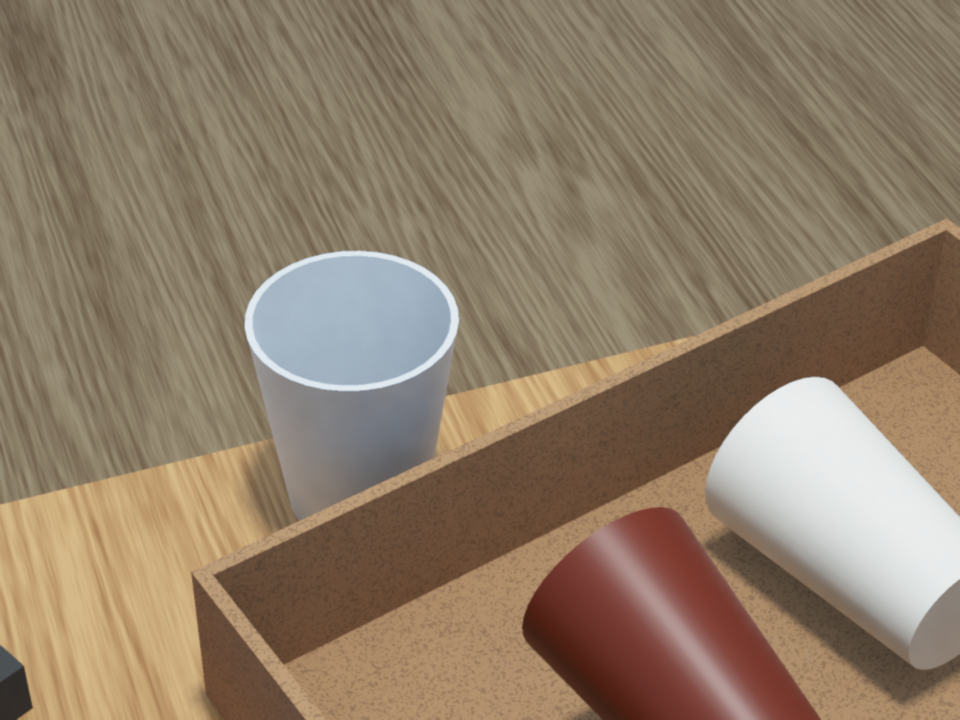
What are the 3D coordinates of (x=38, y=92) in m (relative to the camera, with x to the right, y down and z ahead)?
(-0.530, -0.321, 2.524)

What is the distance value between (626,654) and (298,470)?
0.685ft

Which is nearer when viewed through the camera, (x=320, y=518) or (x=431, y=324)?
(x=320, y=518)

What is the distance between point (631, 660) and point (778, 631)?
6.24 inches

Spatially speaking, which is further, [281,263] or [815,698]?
[281,263]

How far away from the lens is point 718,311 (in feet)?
7.336

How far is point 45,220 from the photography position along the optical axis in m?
2.340

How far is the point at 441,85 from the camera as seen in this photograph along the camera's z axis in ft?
8.344

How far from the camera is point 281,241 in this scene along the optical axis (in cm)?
231.7

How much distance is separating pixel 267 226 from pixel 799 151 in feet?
2.054

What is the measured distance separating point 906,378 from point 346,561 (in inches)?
12.14

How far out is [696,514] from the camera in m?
0.940

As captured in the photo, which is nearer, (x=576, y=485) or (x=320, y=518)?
(x=320, y=518)

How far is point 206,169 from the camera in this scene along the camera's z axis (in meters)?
2.413

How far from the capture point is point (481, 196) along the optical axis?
238.1cm

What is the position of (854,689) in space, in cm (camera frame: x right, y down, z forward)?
(15.4, 13.6, 86.7)

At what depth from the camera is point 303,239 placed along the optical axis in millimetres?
2320

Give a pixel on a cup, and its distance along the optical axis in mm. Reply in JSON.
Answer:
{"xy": [348, 345], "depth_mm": 939}
